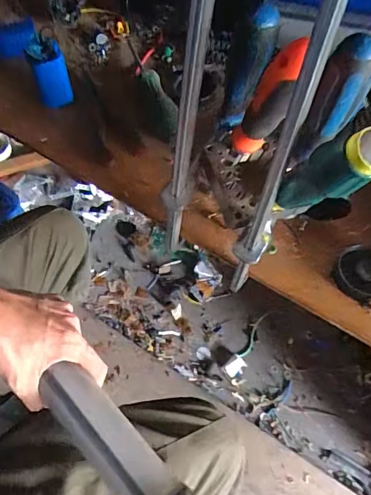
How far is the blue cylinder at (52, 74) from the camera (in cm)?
48.1
